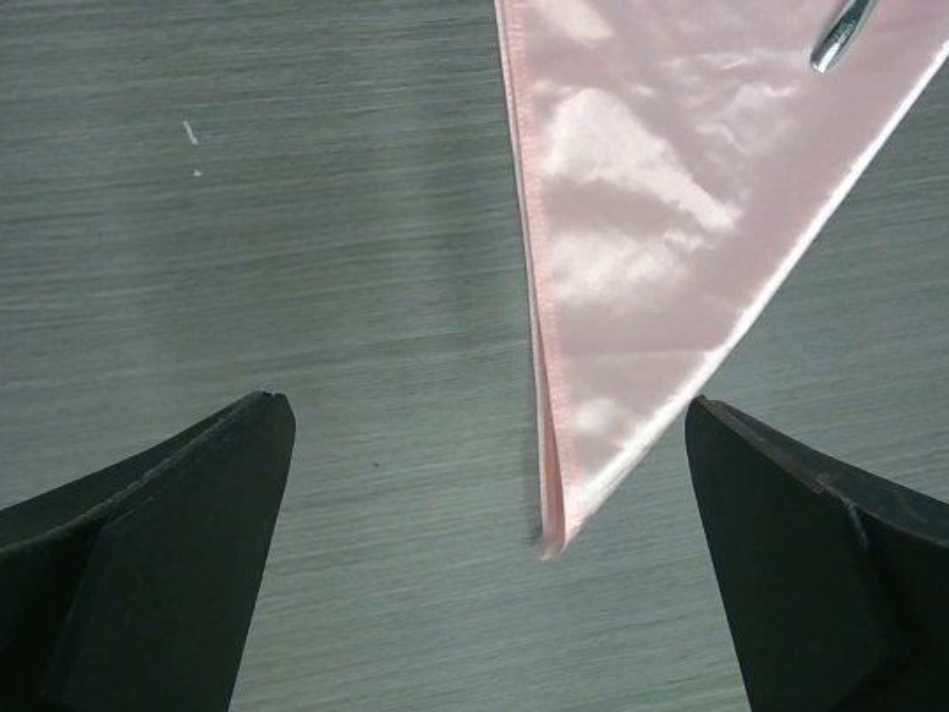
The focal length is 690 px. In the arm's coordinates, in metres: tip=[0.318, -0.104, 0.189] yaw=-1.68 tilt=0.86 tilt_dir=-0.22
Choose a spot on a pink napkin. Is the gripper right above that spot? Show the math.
Pink napkin: at (687, 155)
Going straight down, the gripper lands at: (440, 357)
Error right in the picture: about 0.118 m
Error up in the picture: about 0.097 m
Picture right, in the arm's axes = (cos(yaw), sin(yaw)) = (cos(-1.68), sin(-1.68)) = (-0.109, -0.994)
Picture up, in the arm's axes = (-sin(yaw), cos(yaw)) = (0.994, -0.109)
Move = error right * picture right + error up * picture up = 0.118 * (-0.109, -0.994) + 0.097 * (0.994, -0.109) = (0.084, -0.128) m
New position = tip + move = (0.318, -0.104) + (0.084, -0.128) = (0.402, -0.232) m
Distance to move = sqrt(0.084^2 + (-0.128)^2) = 0.153 m
Lined up (within 0.02 m)? 0.153 >= 0.02, so no
